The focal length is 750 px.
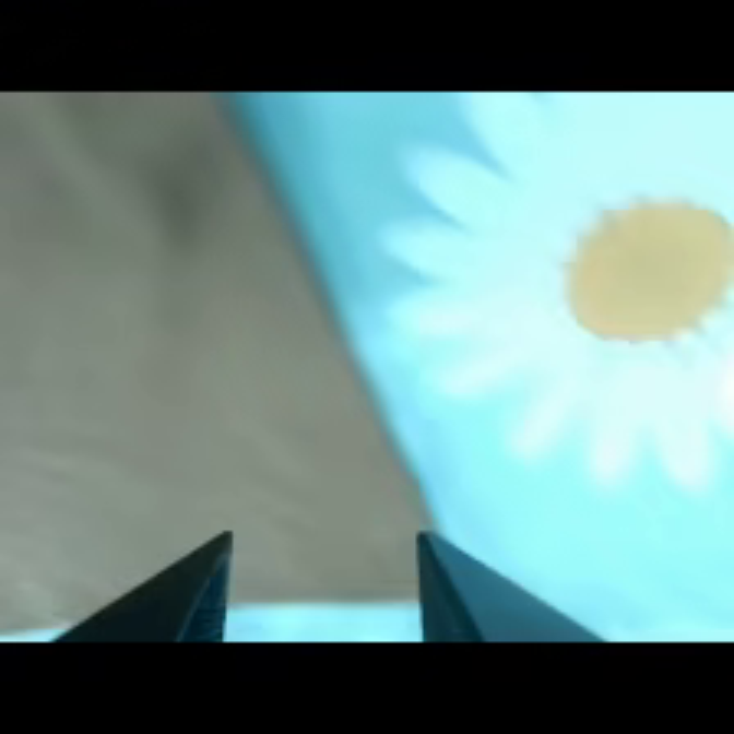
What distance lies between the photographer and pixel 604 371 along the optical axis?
0.20 meters

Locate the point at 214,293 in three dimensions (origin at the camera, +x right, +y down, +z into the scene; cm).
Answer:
(-3.3, -3.7, 24.1)

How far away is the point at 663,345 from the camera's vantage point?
19.0cm

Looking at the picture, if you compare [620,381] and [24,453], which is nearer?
[620,381]

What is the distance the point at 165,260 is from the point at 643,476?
15.9 centimetres

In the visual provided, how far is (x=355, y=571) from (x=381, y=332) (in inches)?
4.11

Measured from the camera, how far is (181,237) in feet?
0.77

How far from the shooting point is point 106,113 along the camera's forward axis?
0.22 m

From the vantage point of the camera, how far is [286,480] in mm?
272

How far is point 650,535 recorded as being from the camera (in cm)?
22.3

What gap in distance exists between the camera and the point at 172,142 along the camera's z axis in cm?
21.7

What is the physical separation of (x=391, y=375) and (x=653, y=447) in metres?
0.08

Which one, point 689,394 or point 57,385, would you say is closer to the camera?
point 689,394

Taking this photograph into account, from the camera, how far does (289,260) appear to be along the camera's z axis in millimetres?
222

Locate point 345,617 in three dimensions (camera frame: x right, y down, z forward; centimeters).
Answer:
(1.1, 8.4, 30.1)

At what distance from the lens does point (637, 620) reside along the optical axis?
0.24 metres

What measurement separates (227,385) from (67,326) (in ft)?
0.22

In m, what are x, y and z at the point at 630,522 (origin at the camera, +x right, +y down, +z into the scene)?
(0.093, 0.034, 0.223)

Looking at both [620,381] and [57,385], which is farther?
[57,385]

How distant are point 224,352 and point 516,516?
0.358ft

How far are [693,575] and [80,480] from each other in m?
0.24
